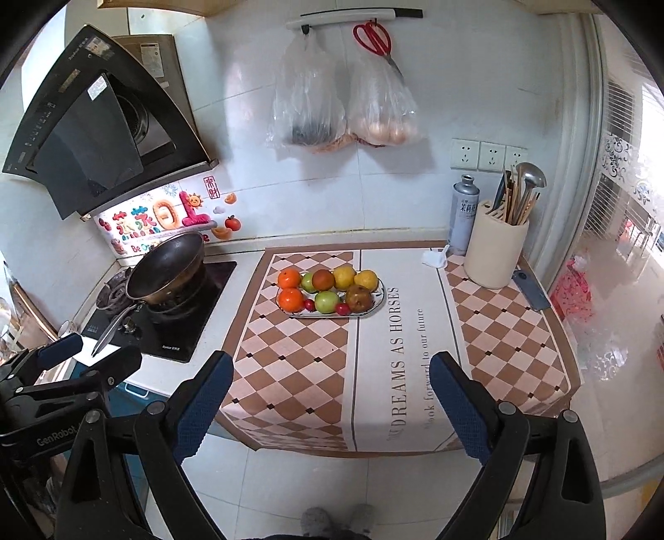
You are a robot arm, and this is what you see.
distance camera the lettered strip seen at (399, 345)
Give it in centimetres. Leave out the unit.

54.1

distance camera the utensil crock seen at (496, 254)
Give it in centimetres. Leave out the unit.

54.1

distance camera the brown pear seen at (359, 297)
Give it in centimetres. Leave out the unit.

57.6

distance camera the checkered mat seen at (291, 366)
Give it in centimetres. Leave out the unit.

54.1

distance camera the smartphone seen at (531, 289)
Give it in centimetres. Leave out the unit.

57.1

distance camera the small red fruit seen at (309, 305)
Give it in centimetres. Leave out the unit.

63.0

